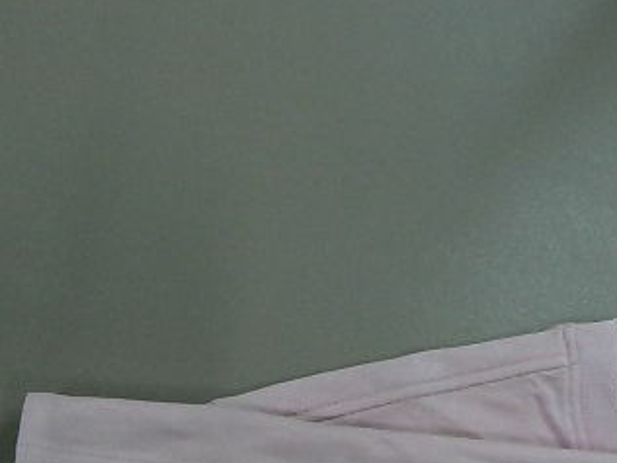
Operator: depth from camera for the spot at column 12, row 241
a: 59.7 centimeters b: 15.7 centimeters c: 116.3 centimeters d: 30.7 centimeters
Robot: d
Operator: Pick the nearer of the spot at column 57, row 366 and the spot at column 379, row 145.
a: the spot at column 57, row 366 b: the spot at column 379, row 145
Robot: a
Operator: Between the spot at column 12, row 241 and the spot at column 379, row 145, what's the distance?
a: 3.0 centimeters b: 6.4 centimeters c: 13.7 centimeters d: 1.4 centimeters
Robot: c
